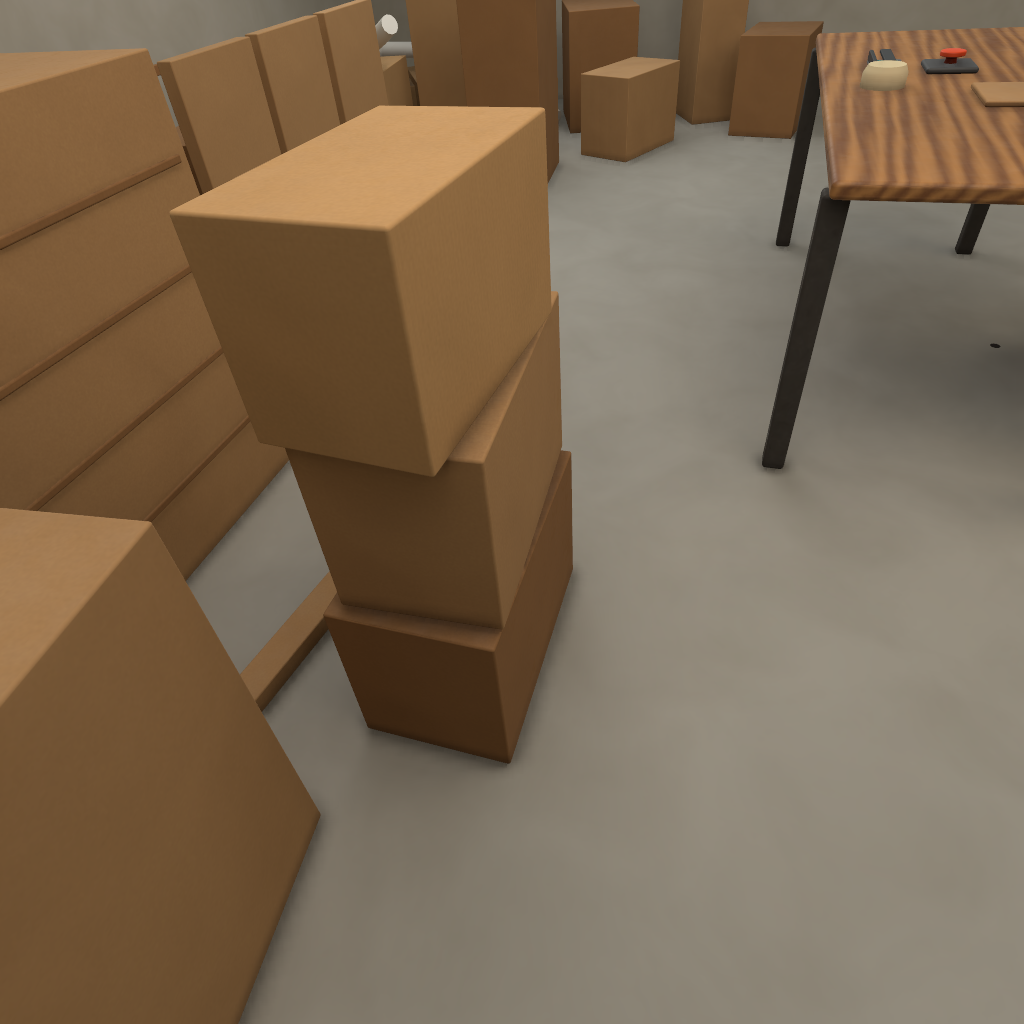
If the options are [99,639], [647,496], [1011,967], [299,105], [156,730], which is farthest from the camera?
[299,105]

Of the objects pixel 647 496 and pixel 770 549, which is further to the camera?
pixel 647 496

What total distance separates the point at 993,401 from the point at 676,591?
1.33m

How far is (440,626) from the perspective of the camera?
116.3cm

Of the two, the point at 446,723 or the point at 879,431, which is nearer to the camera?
the point at 446,723

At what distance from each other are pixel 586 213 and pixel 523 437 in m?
2.93

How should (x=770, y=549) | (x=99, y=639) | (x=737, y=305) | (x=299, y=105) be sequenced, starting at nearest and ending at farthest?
(x=99, y=639)
(x=770, y=549)
(x=737, y=305)
(x=299, y=105)

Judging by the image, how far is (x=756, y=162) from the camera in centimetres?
406.6

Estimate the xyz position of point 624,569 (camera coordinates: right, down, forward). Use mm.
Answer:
(286, 146, 1741)

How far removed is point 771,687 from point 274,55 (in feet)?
9.83

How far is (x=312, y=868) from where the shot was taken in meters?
1.25

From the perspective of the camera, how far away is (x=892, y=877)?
117.4 cm

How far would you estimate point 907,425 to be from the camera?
2098 mm

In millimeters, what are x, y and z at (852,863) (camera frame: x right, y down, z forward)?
(595, 614, 1195)

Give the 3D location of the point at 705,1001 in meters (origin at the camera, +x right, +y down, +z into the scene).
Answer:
(0.301, 0.761, 1.063)

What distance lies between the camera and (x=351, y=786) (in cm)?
136.2

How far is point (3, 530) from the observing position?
2.644 feet

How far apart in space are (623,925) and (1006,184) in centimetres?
157.0

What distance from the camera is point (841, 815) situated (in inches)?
49.45

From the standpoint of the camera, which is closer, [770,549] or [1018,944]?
[1018,944]

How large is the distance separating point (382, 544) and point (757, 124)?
14.918ft

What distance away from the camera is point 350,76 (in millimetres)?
3302

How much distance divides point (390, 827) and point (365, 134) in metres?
1.17
